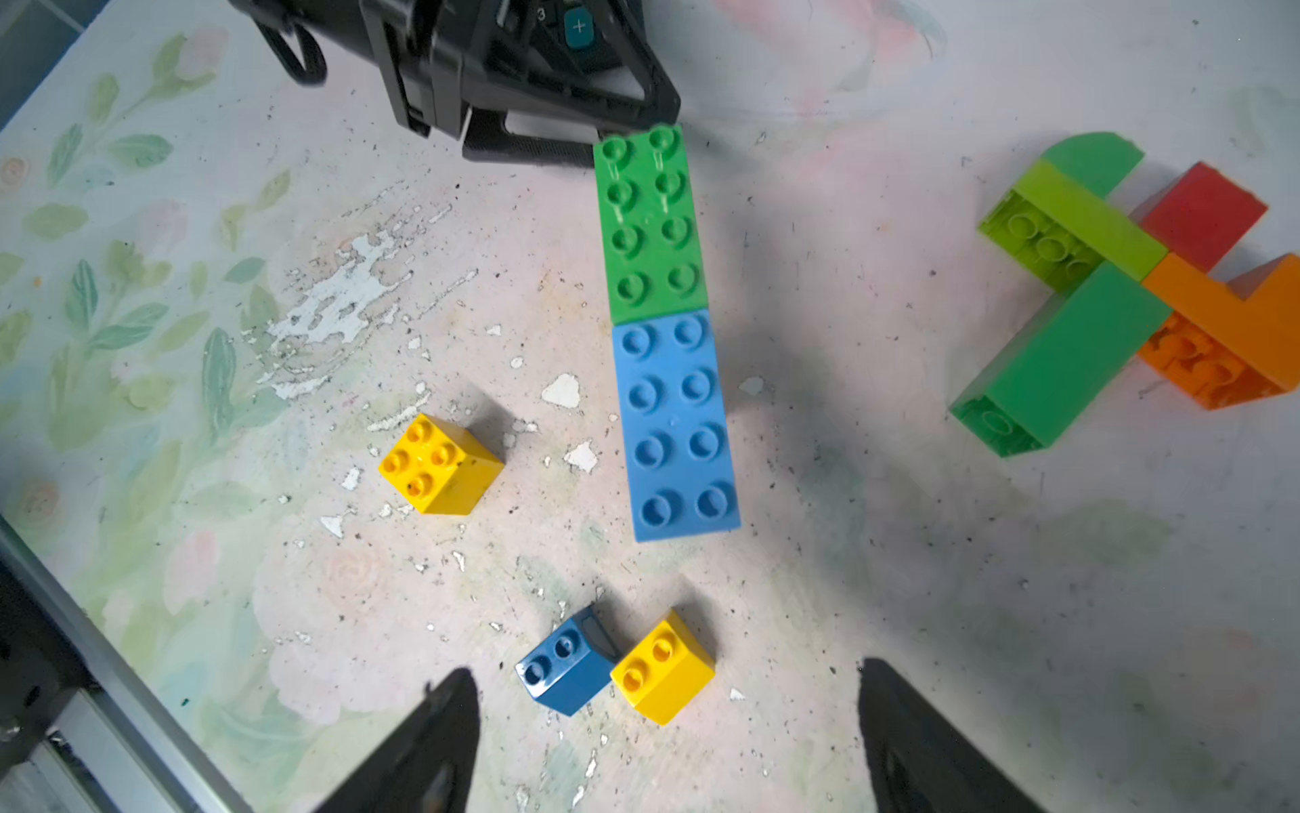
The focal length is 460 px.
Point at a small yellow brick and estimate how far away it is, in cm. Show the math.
Position in the image: (661, 669)
Endpoints: (638, 643), (693, 698)
Size in pixels = sqrt((693 - 638)^2 + (698 - 643)^2) = 78 px
True size: about 3.4 cm
Depth = focal length * true size / size in pixels = 460 * 3.4 / 78 = 20.1 cm
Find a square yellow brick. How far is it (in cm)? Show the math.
Position in the image: (439, 464)
Endpoints: (400, 438), (480, 498)
Size in pixels = sqrt((480 - 400)^2 + (498 - 438)^2) = 100 px
True size: about 4.7 cm
Depth = focal length * true size / size in pixels = 460 * 4.7 / 100 = 21.6 cm
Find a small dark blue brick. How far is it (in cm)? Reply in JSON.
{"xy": [562, 669], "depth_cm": 19.5}
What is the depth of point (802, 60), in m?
0.274
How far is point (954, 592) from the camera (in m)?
0.210
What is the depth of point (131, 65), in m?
0.342
